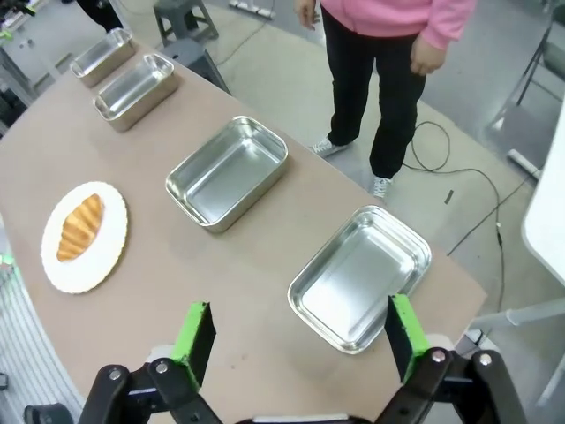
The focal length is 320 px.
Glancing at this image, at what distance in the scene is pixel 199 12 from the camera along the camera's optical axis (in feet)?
7.615

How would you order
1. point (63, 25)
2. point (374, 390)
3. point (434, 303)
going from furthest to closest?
1. point (63, 25)
2. point (434, 303)
3. point (374, 390)

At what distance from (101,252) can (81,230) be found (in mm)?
57

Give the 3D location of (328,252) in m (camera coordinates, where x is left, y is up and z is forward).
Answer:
(-0.063, -0.047, 0.440)

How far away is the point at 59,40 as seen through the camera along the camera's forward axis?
2.563 meters

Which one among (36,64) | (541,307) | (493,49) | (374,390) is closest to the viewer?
(374,390)

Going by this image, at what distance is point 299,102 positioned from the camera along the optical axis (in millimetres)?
1777

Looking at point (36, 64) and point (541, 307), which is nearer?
point (541, 307)

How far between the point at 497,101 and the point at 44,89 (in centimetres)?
377.1

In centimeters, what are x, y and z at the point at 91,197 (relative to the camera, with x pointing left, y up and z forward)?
(36.6, 4.0, 53.3)

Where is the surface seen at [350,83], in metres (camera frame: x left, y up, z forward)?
(-0.252, 0.507, 1.114)

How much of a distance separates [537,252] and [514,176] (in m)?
1.326

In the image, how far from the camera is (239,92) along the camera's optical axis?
6.134ft

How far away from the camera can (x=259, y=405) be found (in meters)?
0.400

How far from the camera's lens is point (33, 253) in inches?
21.13

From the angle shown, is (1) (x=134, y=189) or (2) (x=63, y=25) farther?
(2) (x=63, y=25)

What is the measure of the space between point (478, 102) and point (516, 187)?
1.974 ft

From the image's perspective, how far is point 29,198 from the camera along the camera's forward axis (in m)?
0.594

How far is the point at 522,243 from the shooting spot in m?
1.287

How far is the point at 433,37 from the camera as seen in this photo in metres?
0.625

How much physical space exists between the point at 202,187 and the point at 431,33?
63.5 centimetres

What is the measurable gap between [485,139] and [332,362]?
5.557 feet
